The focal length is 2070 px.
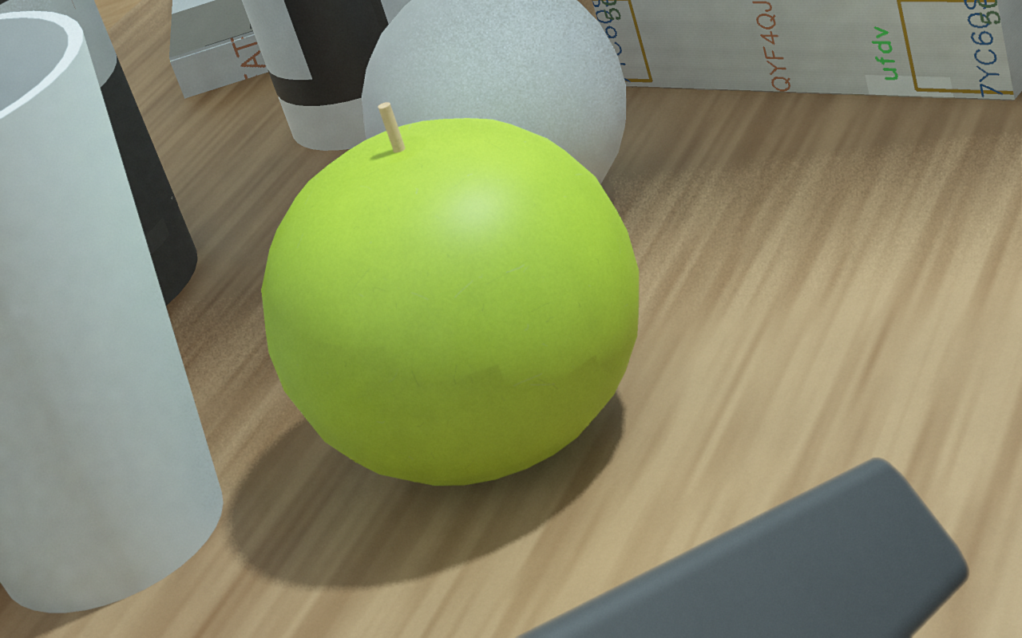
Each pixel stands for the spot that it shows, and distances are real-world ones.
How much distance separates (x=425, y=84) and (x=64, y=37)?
0.10m

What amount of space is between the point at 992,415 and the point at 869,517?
0.650 feet

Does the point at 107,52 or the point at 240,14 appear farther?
the point at 240,14

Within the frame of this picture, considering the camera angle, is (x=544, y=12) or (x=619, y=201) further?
(x=619, y=201)

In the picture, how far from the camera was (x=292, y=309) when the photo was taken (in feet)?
1.35

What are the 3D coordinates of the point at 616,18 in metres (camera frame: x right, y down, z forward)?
(0.030, -0.084, 0.578)

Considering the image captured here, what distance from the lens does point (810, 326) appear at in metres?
0.46

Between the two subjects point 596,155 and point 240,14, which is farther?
point 240,14

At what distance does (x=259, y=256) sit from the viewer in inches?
22.23

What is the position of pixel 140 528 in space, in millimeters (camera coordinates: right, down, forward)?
(-78, 44, 435)

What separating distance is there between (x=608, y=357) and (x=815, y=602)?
0.680 feet

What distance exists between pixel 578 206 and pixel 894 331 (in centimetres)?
8.1

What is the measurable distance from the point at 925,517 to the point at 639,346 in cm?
24.6

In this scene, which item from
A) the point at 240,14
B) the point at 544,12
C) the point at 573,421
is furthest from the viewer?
the point at 240,14

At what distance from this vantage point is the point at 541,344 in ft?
1.32

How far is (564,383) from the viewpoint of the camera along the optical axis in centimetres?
40.8

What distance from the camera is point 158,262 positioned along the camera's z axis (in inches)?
21.72

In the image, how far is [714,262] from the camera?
1.615ft

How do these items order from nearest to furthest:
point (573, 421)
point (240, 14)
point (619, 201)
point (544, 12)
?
point (573, 421)
point (544, 12)
point (619, 201)
point (240, 14)

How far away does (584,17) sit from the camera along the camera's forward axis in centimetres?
50.8

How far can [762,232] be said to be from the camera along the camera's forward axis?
49.8 centimetres

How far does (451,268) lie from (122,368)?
0.243ft

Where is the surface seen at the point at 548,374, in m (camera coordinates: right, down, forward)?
(0.007, 0.011, 0.405)
